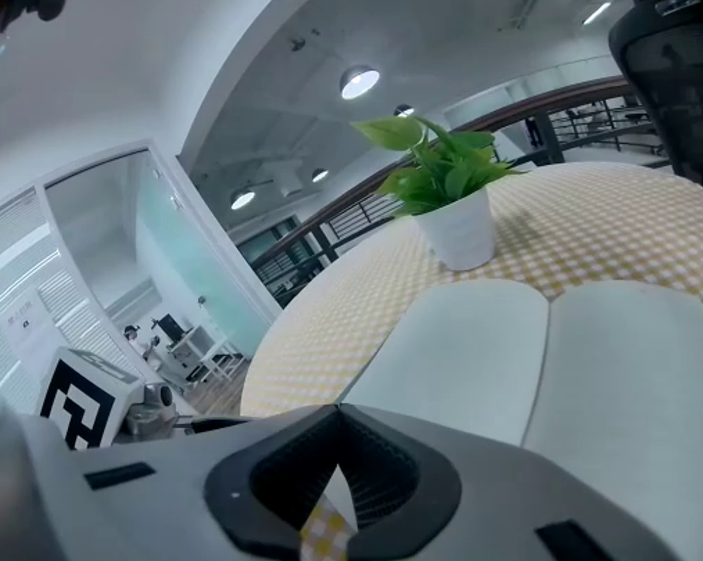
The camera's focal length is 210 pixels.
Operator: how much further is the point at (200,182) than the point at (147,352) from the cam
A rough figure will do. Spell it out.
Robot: ninety-three centimetres
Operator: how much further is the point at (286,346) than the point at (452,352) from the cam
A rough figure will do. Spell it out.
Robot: twenty-one centimetres
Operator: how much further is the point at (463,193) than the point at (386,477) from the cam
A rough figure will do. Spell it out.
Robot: sixteen centimetres
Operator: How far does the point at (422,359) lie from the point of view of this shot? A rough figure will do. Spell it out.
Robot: eighteen centimetres
